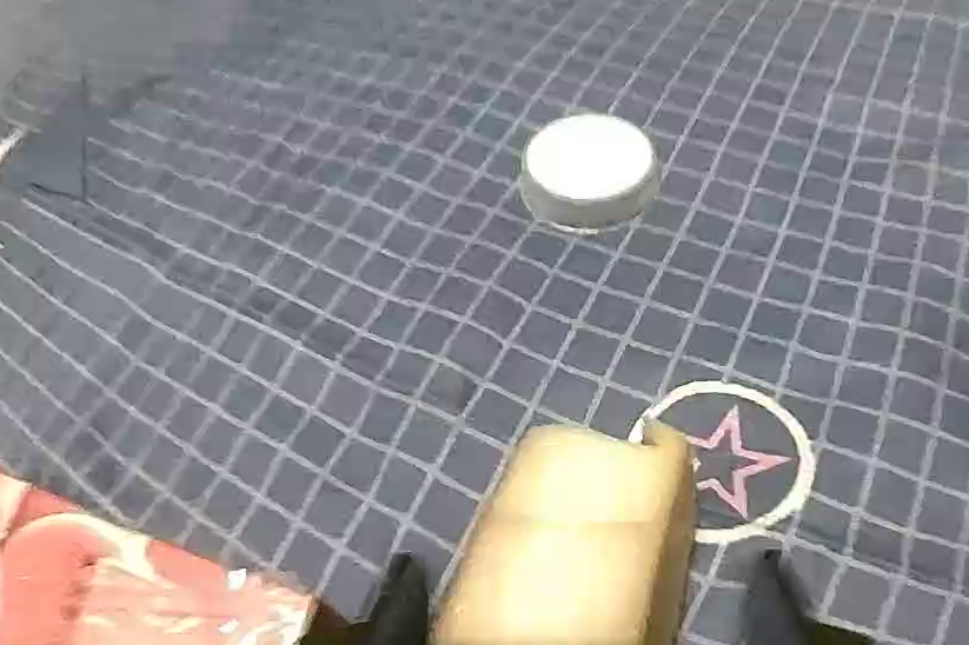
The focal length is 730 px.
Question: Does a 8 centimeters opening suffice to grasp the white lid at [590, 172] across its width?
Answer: yes

